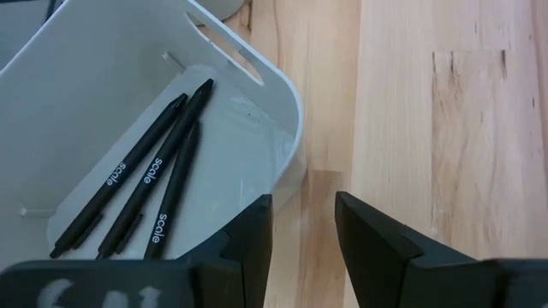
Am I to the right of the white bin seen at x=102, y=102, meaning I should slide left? yep
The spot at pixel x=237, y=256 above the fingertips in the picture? nope
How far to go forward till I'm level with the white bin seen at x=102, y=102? about 73 mm
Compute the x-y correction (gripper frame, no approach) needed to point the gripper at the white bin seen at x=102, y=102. left 117 mm / up 29 mm
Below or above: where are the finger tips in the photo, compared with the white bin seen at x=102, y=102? below
